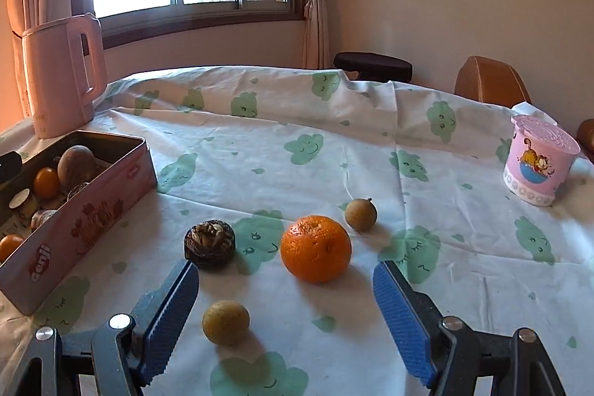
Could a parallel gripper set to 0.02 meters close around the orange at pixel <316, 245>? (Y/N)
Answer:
N
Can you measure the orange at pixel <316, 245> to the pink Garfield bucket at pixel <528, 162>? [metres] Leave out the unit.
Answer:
0.275
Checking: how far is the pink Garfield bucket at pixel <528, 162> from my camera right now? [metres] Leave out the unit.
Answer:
0.237
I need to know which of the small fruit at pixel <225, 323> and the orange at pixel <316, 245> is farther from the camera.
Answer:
orange
